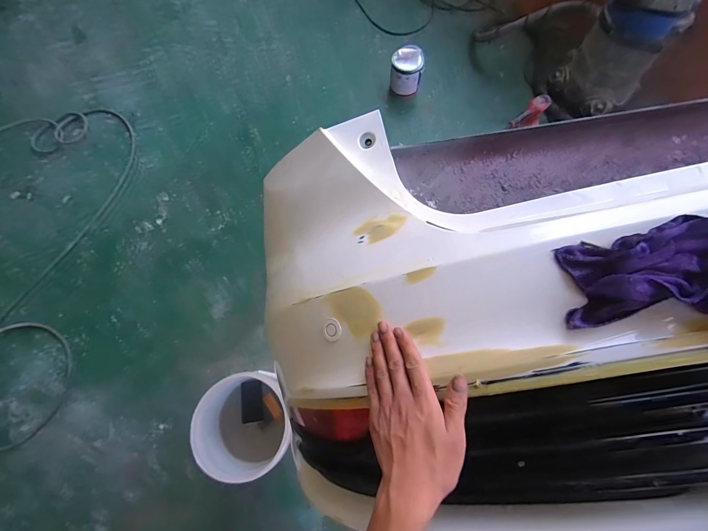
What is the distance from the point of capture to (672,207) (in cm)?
38.5

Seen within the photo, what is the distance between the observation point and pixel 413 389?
0.359m

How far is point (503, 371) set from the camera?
0.355 metres

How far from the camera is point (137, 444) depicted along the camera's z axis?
122.8cm

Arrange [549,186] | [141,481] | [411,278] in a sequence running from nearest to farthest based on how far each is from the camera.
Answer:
1. [411,278]
2. [549,186]
3. [141,481]

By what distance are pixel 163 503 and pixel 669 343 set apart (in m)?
1.532

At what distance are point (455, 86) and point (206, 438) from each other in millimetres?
1902

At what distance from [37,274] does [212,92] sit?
1.237m

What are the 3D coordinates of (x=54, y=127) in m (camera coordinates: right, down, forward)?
(-1.593, -0.733, 1.723)

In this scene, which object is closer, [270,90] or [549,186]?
[549,186]

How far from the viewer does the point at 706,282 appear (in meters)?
0.306

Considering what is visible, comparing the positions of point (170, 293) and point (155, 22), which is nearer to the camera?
point (170, 293)

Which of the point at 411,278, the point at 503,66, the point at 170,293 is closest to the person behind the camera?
the point at 411,278

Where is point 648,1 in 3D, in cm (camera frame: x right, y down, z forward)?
(103.7, -92.9, 113.9)

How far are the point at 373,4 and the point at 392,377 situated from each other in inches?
86.29

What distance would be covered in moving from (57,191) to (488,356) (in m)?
2.134

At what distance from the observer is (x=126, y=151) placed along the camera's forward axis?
1.681 meters

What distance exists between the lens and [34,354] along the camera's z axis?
133.4cm

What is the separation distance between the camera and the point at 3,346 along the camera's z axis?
135.5 cm

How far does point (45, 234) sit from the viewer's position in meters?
1.531

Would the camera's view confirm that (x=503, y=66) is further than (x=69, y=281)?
Yes

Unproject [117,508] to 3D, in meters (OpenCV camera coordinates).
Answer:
(-0.849, 0.871, 1.160)

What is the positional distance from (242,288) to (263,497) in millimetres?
800
